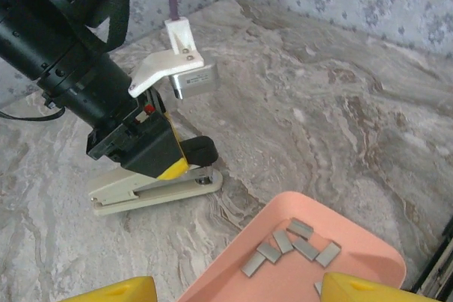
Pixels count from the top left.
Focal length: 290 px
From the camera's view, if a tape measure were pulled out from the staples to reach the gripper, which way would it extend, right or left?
Left
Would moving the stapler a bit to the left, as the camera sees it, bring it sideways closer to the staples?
No
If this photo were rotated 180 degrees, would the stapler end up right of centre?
Yes
